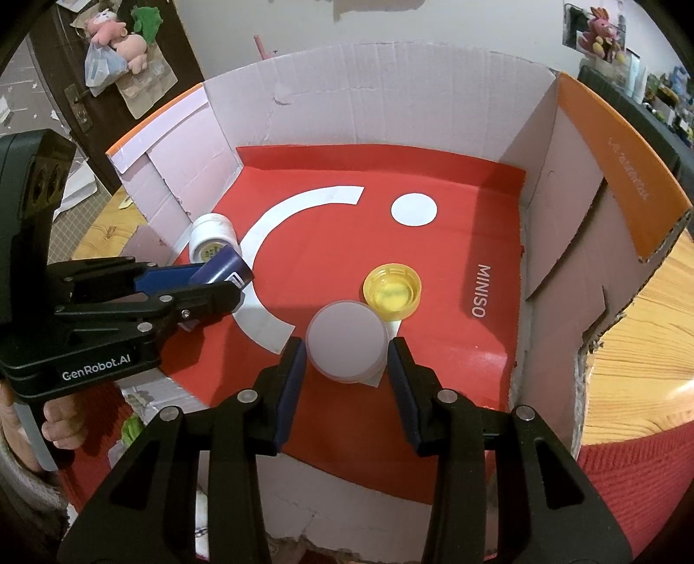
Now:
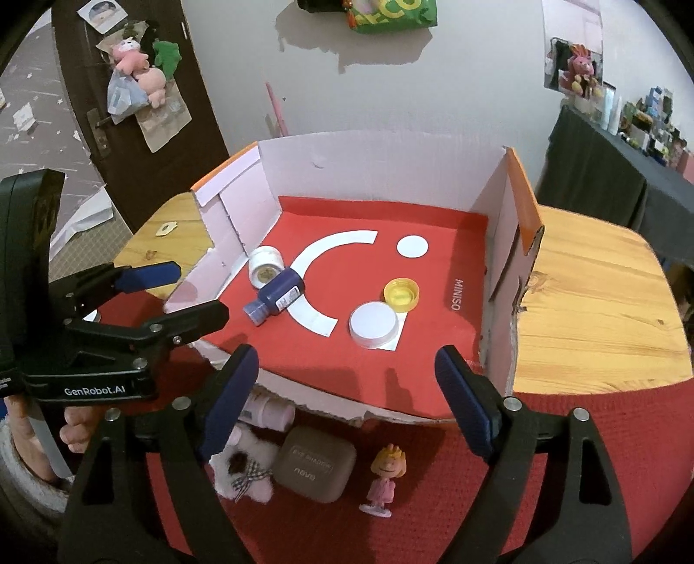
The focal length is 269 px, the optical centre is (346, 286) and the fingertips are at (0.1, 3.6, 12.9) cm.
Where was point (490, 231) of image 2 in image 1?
[527, 192]
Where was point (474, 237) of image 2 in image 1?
[504, 200]
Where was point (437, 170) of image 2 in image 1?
[450, 99]
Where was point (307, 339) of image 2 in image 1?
[249, 357]
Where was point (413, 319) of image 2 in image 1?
[410, 331]
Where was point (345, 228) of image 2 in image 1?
[320, 184]
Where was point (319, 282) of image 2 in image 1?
[277, 263]
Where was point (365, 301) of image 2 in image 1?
[337, 297]
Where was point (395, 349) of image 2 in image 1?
[379, 384]
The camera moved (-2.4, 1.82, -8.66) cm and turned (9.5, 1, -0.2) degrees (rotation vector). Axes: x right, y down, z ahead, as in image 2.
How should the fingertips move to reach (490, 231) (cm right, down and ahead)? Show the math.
In image 1: (527, 192)
Lens distortion: too large to triangulate
Depth by eye ≈ 25.0 cm
Right of the camera ≈ 15.2 cm
Down from the camera ≈ -5.9 cm
From the fingertips = (right, down, depth) - fingertips = (15.2, -5.9, 25.0) - (0.1, 3.6, 12.9) = (15.1, -9.5, 12.1) cm
Is that point where the fingertips would close? no
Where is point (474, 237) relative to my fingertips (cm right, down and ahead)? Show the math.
In image 1: (504, 200)
Lens distortion: too large to triangulate
Depth by eye ≈ 25.8 cm
Right of the camera ≈ 13.5 cm
Down from the camera ≈ -5.2 cm
From the fingertips = (right, down, depth) - fingertips = (13.5, -5.2, 25.8) - (0.1, 3.6, 12.9) = (13.4, -8.8, 12.9) cm
Is that point where the fingertips would close? no
